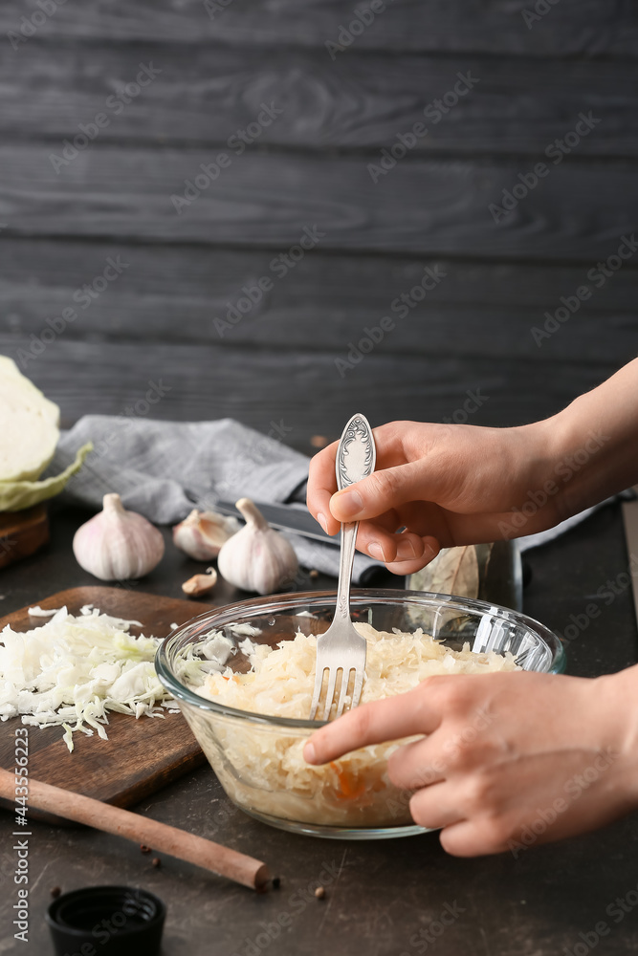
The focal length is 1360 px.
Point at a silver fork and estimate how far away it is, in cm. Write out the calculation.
Position in the image: (341, 626)
Edge pixels: (339, 715), (359, 414)
Span in the image = √((359 - 339)² + (715 - 414)²) = 302 px
Real span ≈ 18.4 cm
Distance = focal length · real span / span in the image = 1360 · 18.4 / 302 = 82.9 cm
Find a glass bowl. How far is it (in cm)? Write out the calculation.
Position in the image: (279, 741)
Edge pixels: (205, 752), (538, 623)
Span in the image = √((538 - 205)² + (752 - 623)²) = 357 px
Real span ≈ 20.0 cm
Distance = focal length · real span / span in the image = 1360 · 20.0 / 357 = 76.2 cm
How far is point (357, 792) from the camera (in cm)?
73.6
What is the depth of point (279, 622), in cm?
90.9
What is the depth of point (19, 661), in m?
0.929
